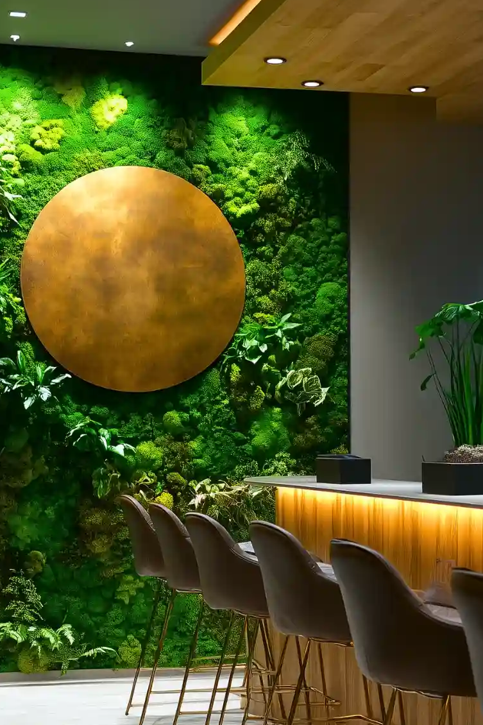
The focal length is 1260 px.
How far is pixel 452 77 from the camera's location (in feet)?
21.8

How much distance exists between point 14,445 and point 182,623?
1354 mm

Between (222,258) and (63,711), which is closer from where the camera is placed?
(63,711)

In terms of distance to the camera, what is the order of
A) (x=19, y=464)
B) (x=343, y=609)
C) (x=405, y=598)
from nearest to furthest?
(x=405, y=598) → (x=343, y=609) → (x=19, y=464)

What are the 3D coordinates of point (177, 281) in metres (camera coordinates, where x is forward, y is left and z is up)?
(7.06, 0.36, 0.45)

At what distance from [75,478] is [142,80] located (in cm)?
224

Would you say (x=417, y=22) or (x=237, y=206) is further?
(x=237, y=206)

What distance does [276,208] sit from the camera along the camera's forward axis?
7264 mm

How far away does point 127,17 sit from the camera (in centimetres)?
653

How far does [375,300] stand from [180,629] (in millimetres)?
2194

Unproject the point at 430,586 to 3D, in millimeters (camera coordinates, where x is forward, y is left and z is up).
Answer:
(4008, -604, -717)

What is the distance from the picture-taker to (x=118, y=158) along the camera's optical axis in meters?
7.06

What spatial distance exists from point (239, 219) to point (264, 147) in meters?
0.44

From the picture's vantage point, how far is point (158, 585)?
19.8 ft

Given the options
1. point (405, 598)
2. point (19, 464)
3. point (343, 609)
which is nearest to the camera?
point (405, 598)

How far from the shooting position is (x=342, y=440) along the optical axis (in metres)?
7.28

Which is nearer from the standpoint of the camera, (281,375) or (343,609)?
(343,609)

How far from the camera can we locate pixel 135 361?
6.95 m

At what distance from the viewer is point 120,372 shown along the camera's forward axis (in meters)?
6.92

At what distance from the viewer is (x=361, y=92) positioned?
7.09m

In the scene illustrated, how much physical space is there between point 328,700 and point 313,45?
309 cm

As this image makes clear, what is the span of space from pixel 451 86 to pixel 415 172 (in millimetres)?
711

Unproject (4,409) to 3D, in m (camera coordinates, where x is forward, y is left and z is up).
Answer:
(6.74, 1.27, -0.25)
